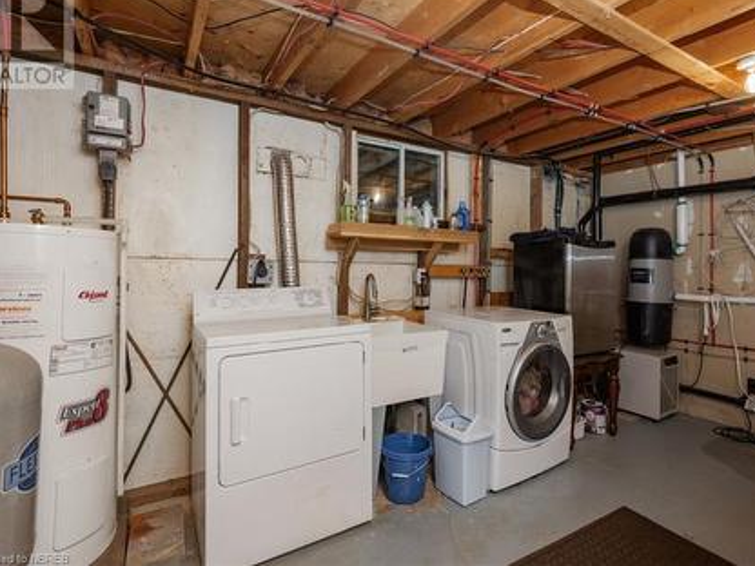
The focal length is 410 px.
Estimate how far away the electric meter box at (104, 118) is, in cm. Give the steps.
Endpoints: (107, 93), (107, 150)
Actual span ≈ 28.3 cm
Span in pixels = 150 - 93 = 57 px
Depth = focal length * actual span / span in pixels = 410 * 28.3 / 57 = 203.6 cm
